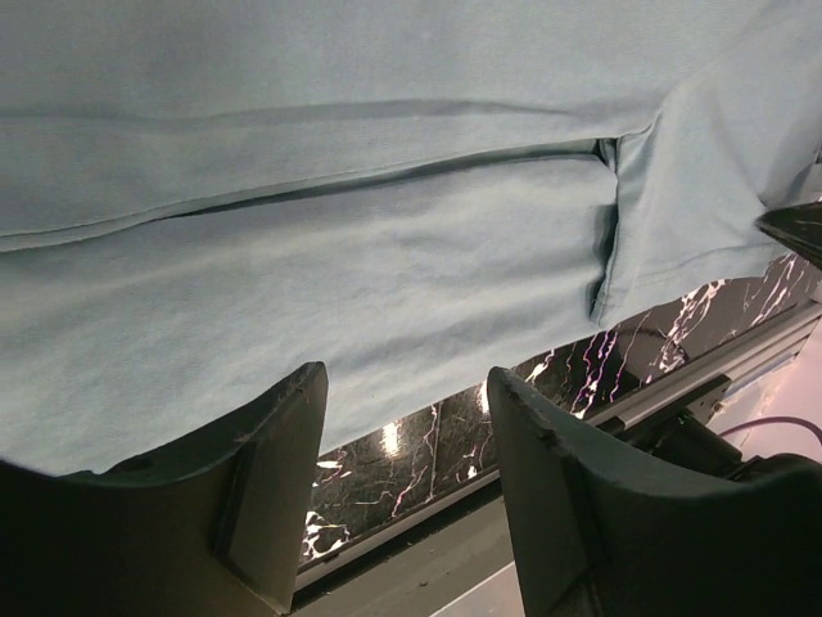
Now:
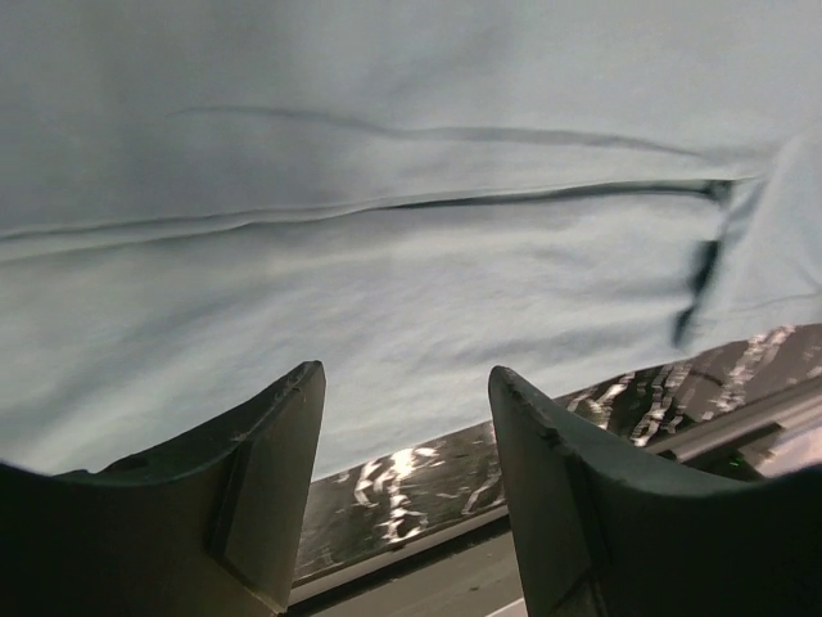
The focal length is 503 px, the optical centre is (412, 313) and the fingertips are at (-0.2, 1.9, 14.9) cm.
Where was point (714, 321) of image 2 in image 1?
[624, 290]
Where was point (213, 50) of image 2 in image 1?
out of view
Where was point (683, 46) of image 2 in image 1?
out of view
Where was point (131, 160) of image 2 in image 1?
out of view
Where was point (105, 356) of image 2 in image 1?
out of view
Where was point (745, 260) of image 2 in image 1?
[648, 221]
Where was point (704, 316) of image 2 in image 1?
[613, 286]
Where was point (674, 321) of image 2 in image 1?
[586, 294]
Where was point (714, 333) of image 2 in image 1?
[627, 302]
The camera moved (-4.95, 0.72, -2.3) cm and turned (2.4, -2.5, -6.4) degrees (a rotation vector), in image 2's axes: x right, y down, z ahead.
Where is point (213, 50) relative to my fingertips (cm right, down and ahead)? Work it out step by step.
In image 1: out of view, so can't triangulate
Estimated depth ≈ 13.5 cm
Right of the camera = (x − centre x) × depth / focal length = (213 − 412) × 13.5 / 503 = -5.3 cm
Down from the camera = (y − centre y) × depth / focal length = (50 − 313) × 13.5 / 503 = -7.1 cm
From the fingertips = (right, down, depth) − fingertips = (-5.3, -7.1, 13.5) − (-0.2, 1.9, 14.9) = (-5.1, -9.0, -1.4) cm
Between the fingers? no
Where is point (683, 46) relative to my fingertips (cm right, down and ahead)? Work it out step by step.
In image 1: out of view, so can't triangulate
Estimated depth ≈ 19.7 cm
Right of the camera ≈ 10.8 cm
Down from the camera ≈ -10.6 cm
From the fingertips = (right, down, depth) − fingertips = (10.8, -10.6, 19.7) − (-0.2, 1.9, 14.9) = (11.0, -12.5, 4.8) cm
Between the fingers? no
